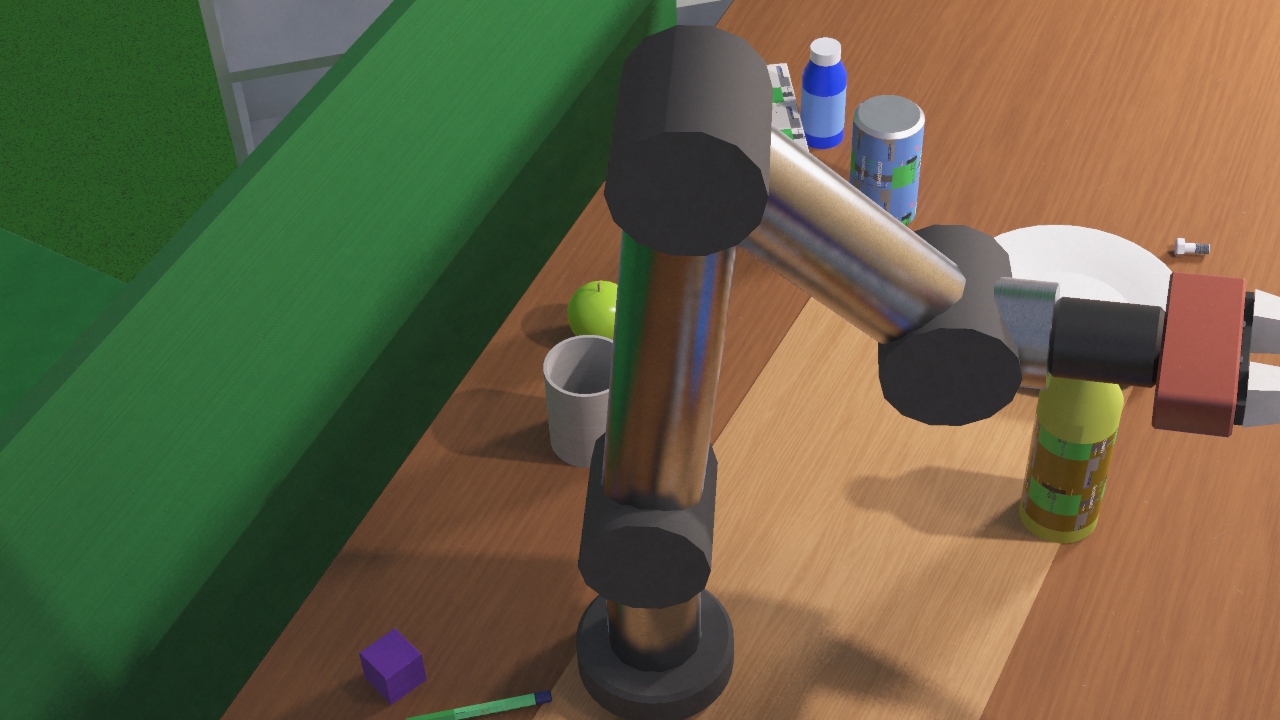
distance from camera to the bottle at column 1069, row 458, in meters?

about 1.44 meters

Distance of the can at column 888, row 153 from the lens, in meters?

about 1.72 meters

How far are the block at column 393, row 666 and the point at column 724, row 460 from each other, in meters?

about 0.35 meters

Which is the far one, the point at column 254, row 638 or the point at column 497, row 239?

the point at column 497, row 239

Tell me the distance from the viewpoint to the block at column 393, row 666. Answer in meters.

about 1.41 meters

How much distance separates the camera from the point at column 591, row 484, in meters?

about 1.31 meters

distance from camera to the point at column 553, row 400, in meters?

about 1.55 meters

